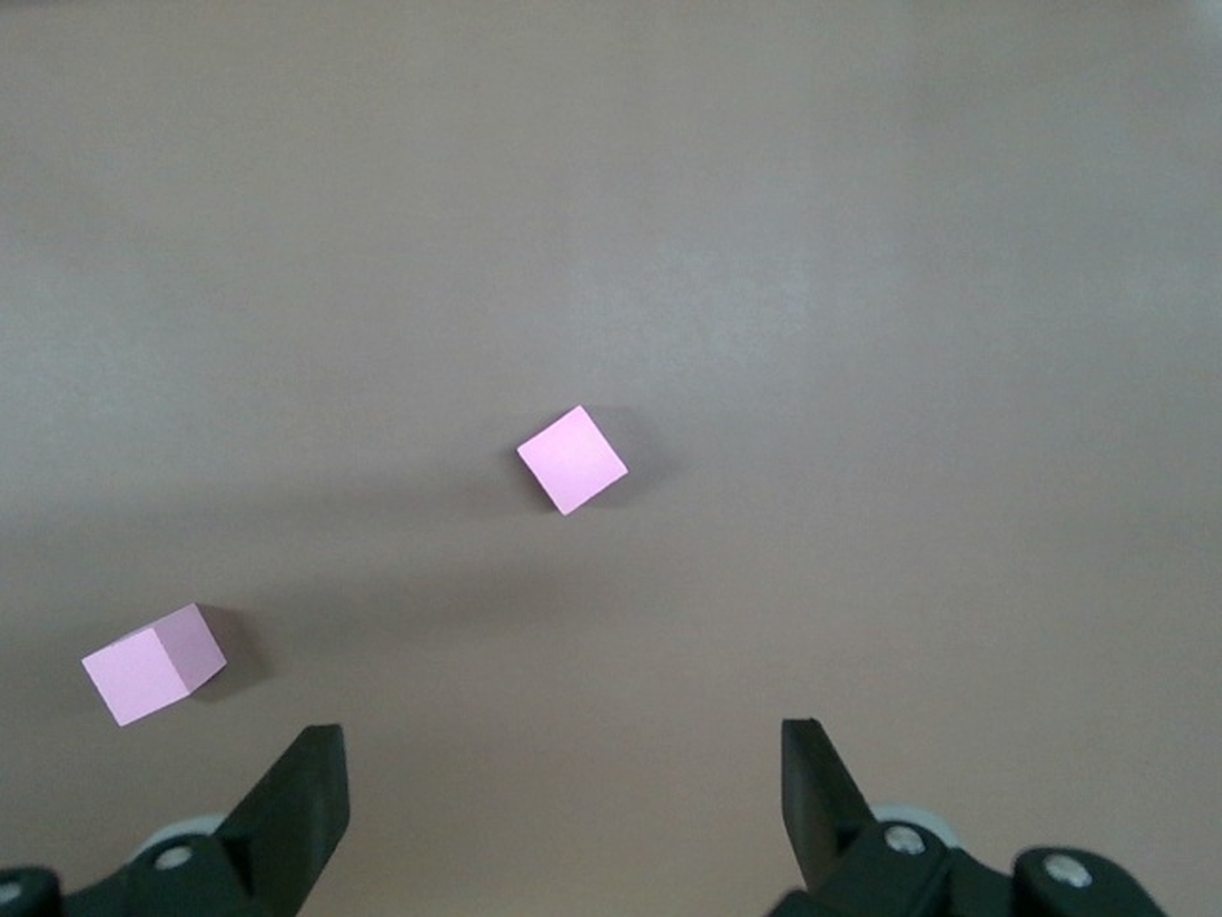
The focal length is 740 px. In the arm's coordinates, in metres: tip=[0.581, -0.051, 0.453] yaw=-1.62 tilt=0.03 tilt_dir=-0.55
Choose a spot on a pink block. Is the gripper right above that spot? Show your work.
Pink block: at (575, 463)
Where the gripper would land: (588, 495)
Offset right in the picture ≈ -0.008 m
Offset up in the picture ≈ 0.025 m
Picture right, in the arm's axes = (cos(yaw), sin(yaw)) = (cos(-1.62), sin(-1.62)) = (-0.049, -0.999)
Picture up, in the arm's axes = (-sin(yaw), cos(yaw)) = (0.999, -0.049)
Move = offset right · picture right + offset up · picture up = -0.008 · (-0.049, -0.999) + 0.025 · (0.999, -0.049) = (0.025, 0.007) m
Target = tip + move = (0.581, -0.051) + (0.025, 0.007) = (0.606, -0.044) m
Distance to move = √(0.025² + 0.007²) = 0.026 m
Lined up (within 0.02 m)? 0.026 ≥ 0.02, so no
